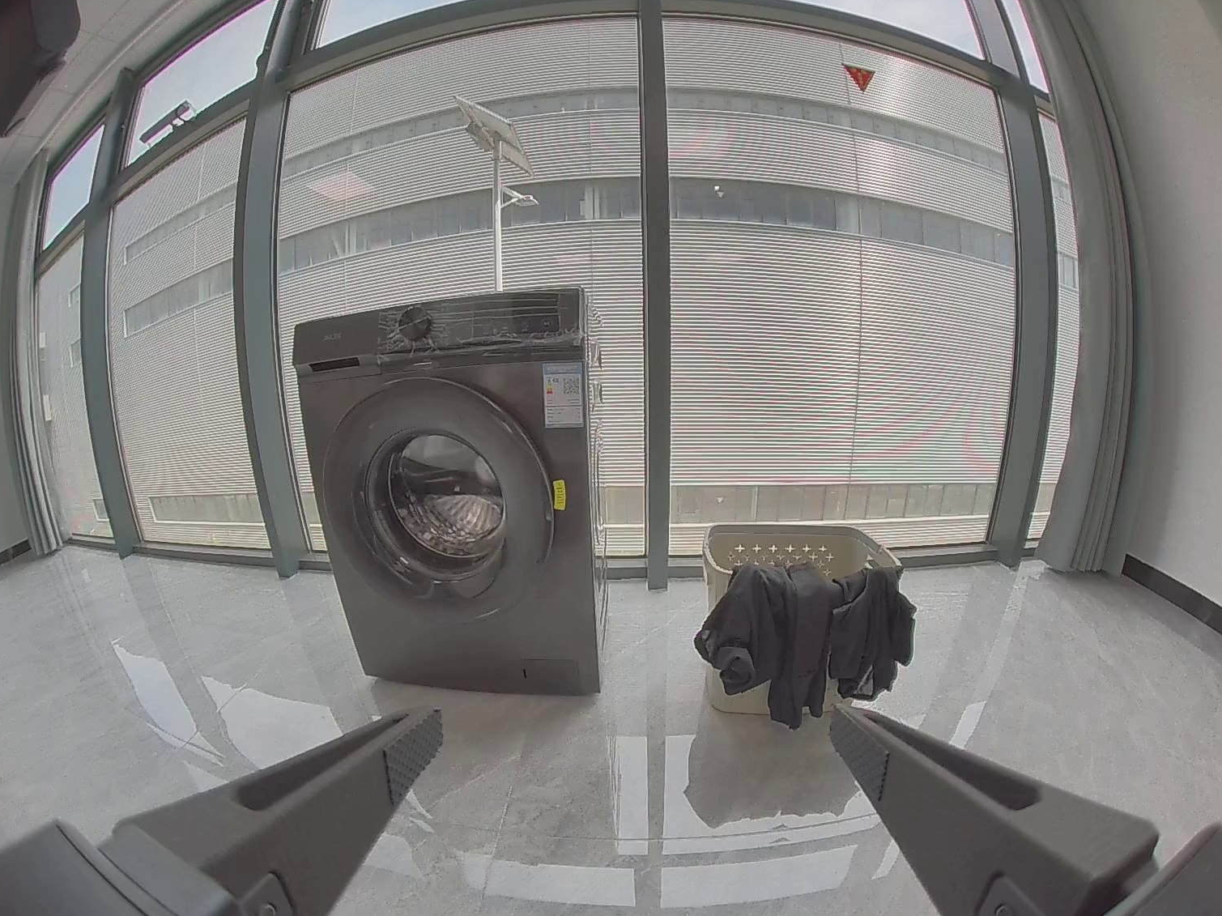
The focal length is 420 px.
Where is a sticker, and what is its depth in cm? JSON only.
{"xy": [562, 379], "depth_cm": 68.7}
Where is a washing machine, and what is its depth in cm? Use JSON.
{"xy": [449, 418], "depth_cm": 69.4}
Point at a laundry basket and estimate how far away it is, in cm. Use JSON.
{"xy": [837, 547], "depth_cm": 92.5}
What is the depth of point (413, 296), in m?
1.253
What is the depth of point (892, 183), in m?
1.096
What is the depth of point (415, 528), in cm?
84.3
